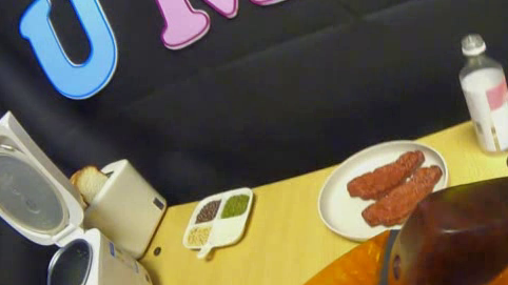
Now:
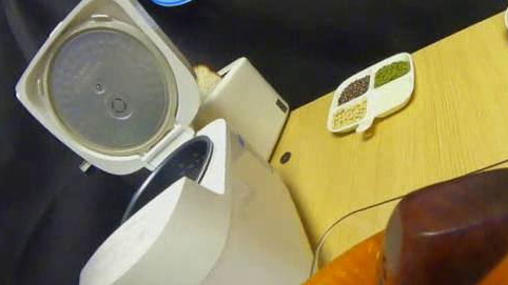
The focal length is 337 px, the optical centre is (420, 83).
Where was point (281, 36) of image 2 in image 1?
[158, 142]
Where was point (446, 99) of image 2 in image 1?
[257, 251]
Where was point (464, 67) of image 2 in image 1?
[280, 222]
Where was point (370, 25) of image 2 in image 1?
[228, 148]
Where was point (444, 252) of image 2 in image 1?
on the gripper
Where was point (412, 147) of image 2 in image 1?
out of view
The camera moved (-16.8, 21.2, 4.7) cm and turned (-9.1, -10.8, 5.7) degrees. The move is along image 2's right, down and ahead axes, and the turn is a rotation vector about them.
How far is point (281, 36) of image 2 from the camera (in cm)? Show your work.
In image 1: (158, 142)
Lens distortion: too large to triangulate
Estimated depth: about 63.6 cm
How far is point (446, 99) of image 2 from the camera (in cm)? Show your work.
In image 1: (257, 251)
Lens distortion: too large to triangulate
Estimated depth: about 43.6 cm
